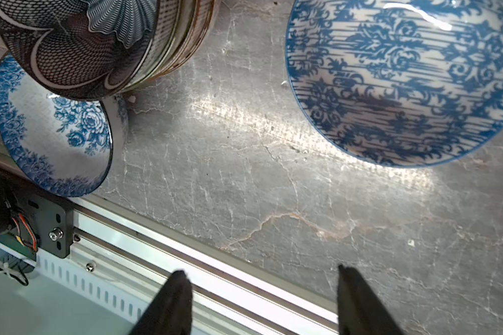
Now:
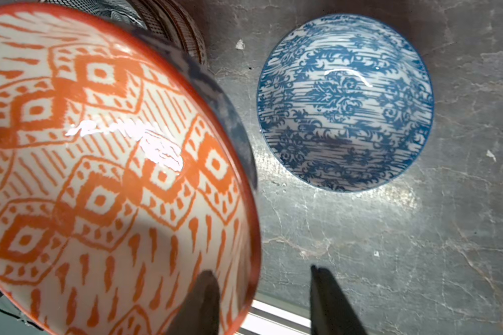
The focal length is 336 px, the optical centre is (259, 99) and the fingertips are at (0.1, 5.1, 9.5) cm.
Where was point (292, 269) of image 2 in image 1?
[306, 250]
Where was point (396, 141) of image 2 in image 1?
[468, 106]
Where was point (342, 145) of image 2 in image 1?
[388, 108]
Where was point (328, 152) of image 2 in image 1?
[370, 115]
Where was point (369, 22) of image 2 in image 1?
out of view
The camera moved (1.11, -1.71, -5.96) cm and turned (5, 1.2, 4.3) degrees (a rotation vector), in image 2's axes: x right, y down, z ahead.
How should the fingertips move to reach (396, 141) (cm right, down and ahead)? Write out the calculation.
Same point in image 1: (468, 106)
Lens distortion: small
Without the rotation = (468, 106) rotated by (-5, -1.2, -4.3) degrees = (460, 120)
Parallax in x = 460 − 396 = 64 px
Pixels from centre = 460 − 259 = 201 px
Depth = (focal length × move right − pixels from centre × move ahead) ÷ parallax = (336 × 1.11 − 201 × (-5.96)) ÷ 64 = (372.96 − (-1197.96)) ÷ 64 = 1570.92 ÷ 64 = 24.5 cm
Right of the camera ≈ 10.0 cm
Down from the camera ≈ 2.8 cm
Offset = (right, down, depth) − fingertips = (10.0, 2.8, 24.5) − (0.1, 5.1, 9.5) = (9.9, -2.3, 15.0) cm
Between the fingers? no
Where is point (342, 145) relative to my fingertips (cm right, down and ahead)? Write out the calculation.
Same point in image 1: (388, 108)
Lens distortion: small
Without the rotation = (388, 108) rotated by (-5, -1.2, -4.3) degrees = (382, 128)
Parallax in x = 382 − 342 = 40 px
Pixels from centre = 382 − 259 = 123 px
Depth = (focal length × move right − pixels from centre × move ahead) ÷ parallax = (336 × 1.11 − 123 × (-5.96)) ÷ 40 = (372.96 − (-733.08)) ÷ 40 = 1106.04 ÷ 40 = 27.7 cm
Right of the camera ≈ 6.9 cm
Down from the camera ≈ 3.5 cm
Offset = (right, down, depth) − fingertips = (6.9, 3.5, 27.7) − (0.1, 5.1, 9.5) = (6.8, -1.6, 18.2) cm
Between the fingers? no
